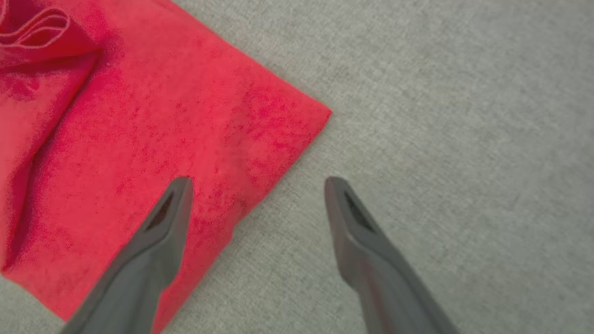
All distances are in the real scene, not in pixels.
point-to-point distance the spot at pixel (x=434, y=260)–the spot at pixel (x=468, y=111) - 7.7 centimeters
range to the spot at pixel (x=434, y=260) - 17.1 centimeters
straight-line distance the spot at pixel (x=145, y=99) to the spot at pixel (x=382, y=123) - 12.0 centimeters
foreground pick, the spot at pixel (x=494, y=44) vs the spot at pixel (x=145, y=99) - The spot at pixel (x=145, y=99)
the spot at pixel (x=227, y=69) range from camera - 16.0 centimeters
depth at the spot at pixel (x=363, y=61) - 17.8 centimeters
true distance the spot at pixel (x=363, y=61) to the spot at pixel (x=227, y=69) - 7.1 centimeters
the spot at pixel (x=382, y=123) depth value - 17.5 centimeters
